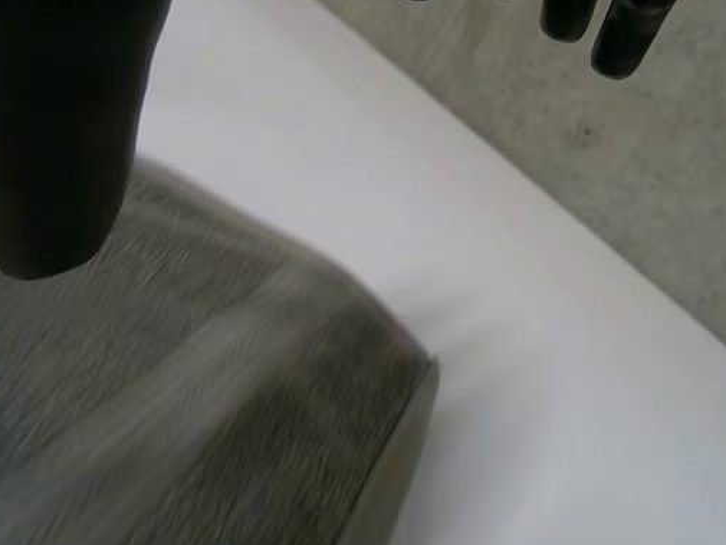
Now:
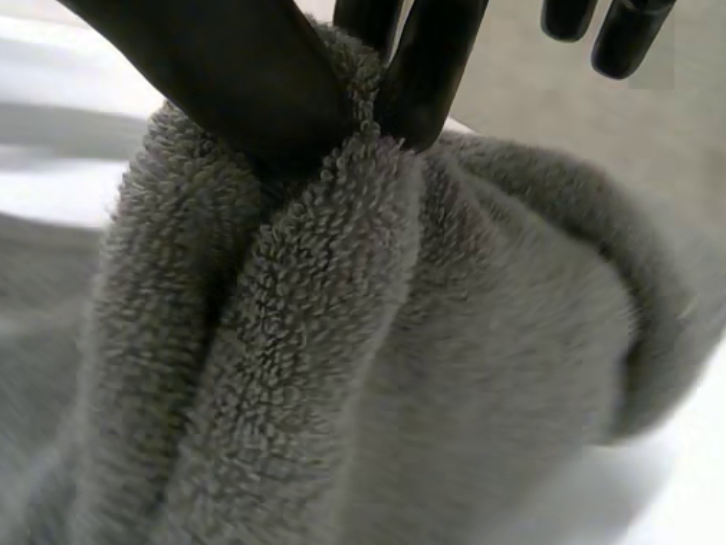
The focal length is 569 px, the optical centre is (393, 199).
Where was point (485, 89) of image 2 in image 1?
out of view
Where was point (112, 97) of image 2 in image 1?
out of view
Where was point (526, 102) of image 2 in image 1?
out of view
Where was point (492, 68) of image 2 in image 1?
out of view
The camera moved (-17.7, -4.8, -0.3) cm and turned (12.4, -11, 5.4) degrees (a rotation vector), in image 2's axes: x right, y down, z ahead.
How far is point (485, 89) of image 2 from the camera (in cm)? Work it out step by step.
In image 1: out of view, so can't triangulate
Depth ≈ 90.0 cm
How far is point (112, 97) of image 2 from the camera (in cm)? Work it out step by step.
In image 1: out of view, so can't triangulate
Depth ≈ 48.4 cm
